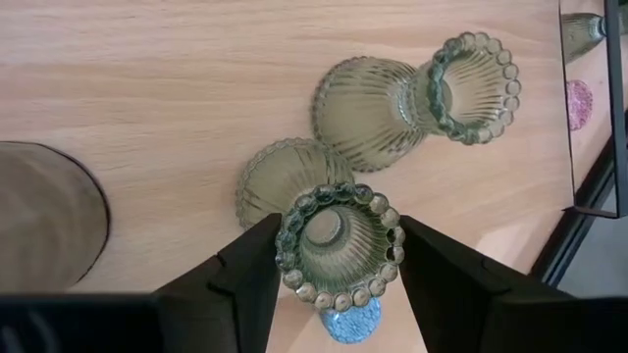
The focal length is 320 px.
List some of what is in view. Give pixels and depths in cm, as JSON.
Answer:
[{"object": "olive-green bell-shaped candle stick holder", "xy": [338, 244], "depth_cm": 11.0}, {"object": "blue holder", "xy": [350, 321], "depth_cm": 32.4}]

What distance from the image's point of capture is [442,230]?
21.8 centimetres

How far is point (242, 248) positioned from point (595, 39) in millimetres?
523

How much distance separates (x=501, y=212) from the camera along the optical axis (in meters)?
0.233

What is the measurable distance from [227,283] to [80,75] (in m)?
0.147

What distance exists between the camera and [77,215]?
127mm

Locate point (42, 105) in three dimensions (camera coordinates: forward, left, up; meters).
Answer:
(0.147, 0.126, 0.033)

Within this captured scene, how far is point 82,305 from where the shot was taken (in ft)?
0.112

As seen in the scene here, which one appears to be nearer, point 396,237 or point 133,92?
point 396,237

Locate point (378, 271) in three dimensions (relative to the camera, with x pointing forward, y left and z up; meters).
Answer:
(0.100, -0.021, -0.030)

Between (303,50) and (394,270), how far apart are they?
0.437 ft

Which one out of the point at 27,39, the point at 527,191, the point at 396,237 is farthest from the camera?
the point at 527,191

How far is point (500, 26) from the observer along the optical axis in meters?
0.220

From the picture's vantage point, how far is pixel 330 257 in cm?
10.7

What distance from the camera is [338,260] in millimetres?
107

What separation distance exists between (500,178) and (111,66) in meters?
0.253

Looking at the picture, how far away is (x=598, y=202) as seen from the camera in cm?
44.2

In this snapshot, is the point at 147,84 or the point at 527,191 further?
the point at 527,191
